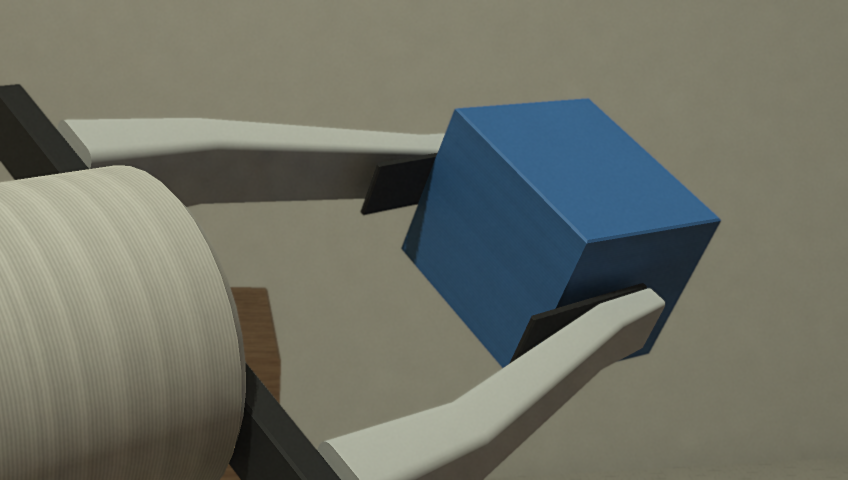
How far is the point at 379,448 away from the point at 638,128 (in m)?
3.26

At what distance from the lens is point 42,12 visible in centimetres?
294.4

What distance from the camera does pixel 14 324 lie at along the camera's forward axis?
187 millimetres

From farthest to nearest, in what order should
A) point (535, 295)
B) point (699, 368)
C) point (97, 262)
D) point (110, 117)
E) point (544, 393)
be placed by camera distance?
point (699, 368)
point (110, 117)
point (535, 295)
point (544, 393)
point (97, 262)

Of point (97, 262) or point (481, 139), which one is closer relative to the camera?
point (97, 262)

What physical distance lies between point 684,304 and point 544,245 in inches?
131.27

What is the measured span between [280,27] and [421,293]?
2.399ft

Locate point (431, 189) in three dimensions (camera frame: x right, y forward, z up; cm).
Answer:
(0.2, 29.9, 1.1)

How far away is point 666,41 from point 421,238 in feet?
10.46

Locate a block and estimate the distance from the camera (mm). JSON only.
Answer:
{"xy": [550, 218], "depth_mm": 270}

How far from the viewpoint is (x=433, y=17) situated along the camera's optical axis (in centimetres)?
320.5

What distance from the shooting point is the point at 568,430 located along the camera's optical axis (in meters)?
3.50

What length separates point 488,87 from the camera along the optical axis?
128.96 inches

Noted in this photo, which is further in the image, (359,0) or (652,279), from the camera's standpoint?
(359,0)

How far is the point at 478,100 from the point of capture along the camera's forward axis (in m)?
3.27

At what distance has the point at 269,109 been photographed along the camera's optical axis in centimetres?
312.7

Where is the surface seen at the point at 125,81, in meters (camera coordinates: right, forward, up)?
(-0.669, 3.021, 0.355)

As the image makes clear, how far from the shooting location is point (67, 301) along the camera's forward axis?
0.19 m
